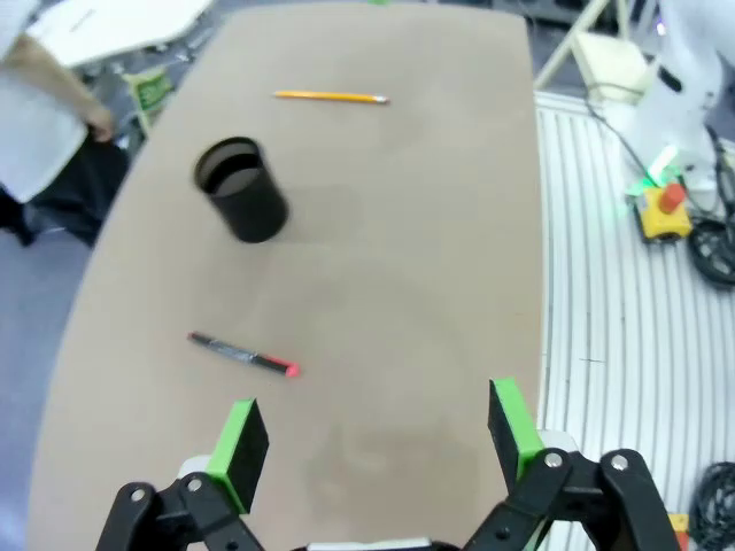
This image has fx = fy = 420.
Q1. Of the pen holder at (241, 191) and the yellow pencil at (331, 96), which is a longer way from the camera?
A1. the yellow pencil

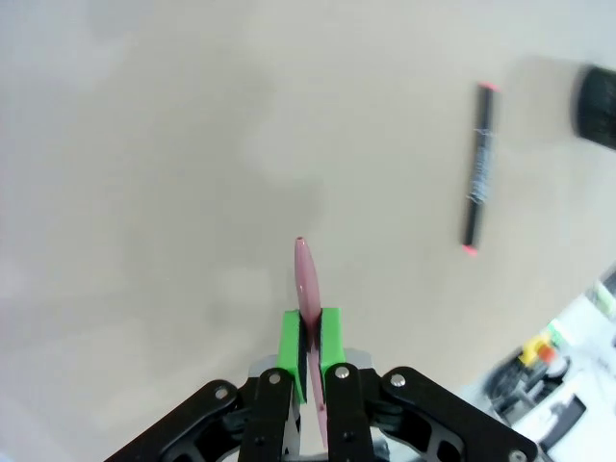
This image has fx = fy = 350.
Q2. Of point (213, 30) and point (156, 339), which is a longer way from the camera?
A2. point (156, 339)

